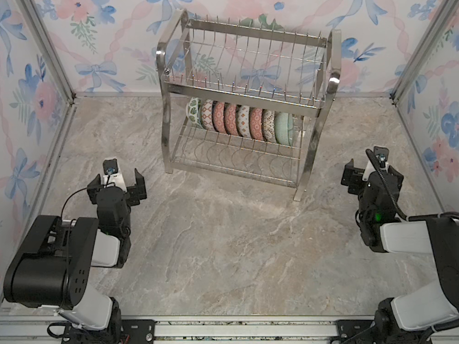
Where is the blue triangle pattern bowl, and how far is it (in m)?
(207, 118), 1.026 m
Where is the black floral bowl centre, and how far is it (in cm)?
(218, 111), 102.1 cm
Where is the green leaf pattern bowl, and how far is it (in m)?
(193, 110), 1.026 m
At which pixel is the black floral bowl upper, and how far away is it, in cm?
(255, 119), 100.1 cm
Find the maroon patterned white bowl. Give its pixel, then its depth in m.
(269, 115), 1.007 m
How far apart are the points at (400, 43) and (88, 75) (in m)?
1.049
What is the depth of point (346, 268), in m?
0.856
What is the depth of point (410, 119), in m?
1.213
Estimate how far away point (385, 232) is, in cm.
68.2
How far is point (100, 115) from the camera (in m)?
1.171
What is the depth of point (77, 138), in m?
1.115
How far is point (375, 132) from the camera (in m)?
1.129
